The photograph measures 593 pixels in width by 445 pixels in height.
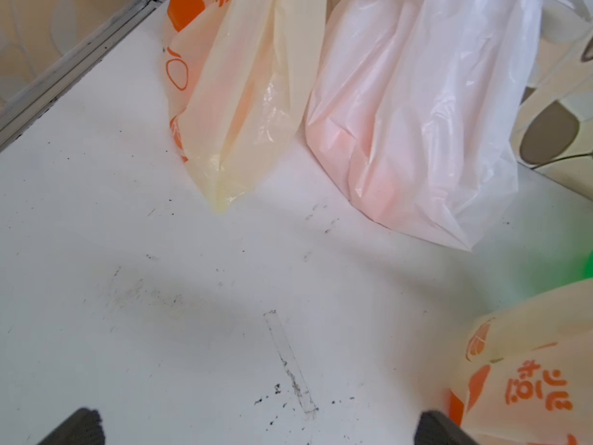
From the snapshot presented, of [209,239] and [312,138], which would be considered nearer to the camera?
[209,239]

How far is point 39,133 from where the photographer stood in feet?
0.981

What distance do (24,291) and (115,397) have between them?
0.352ft

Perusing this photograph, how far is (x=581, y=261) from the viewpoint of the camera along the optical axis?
48.4cm

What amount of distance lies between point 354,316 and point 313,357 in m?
0.060

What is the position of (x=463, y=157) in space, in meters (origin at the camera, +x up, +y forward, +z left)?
(0.052, 0.307, -0.143)

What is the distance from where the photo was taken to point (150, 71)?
39.3 cm

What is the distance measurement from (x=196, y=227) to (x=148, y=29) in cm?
29.1

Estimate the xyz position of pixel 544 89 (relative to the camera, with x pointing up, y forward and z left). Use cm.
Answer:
(17.3, 51.1, -34.4)

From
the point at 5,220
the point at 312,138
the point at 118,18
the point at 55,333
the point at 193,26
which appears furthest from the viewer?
the point at 118,18

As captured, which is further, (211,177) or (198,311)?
(211,177)

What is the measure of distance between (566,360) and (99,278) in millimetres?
320

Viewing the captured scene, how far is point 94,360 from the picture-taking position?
22.4 cm

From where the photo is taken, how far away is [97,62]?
372mm

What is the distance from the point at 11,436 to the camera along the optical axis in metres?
0.189

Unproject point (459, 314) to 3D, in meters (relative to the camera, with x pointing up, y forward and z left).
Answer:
(-0.094, 0.366, -0.172)

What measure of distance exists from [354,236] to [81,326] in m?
0.275

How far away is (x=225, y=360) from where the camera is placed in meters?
0.257

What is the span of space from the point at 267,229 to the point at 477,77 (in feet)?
0.718

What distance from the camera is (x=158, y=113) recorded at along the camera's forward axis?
36.3 centimetres

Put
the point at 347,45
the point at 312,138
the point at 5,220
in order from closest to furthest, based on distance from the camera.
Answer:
1. the point at 5,220
2. the point at 347,45
3. the point at 312,138

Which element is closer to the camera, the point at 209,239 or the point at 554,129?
the point at 209,239

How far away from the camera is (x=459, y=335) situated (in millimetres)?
352
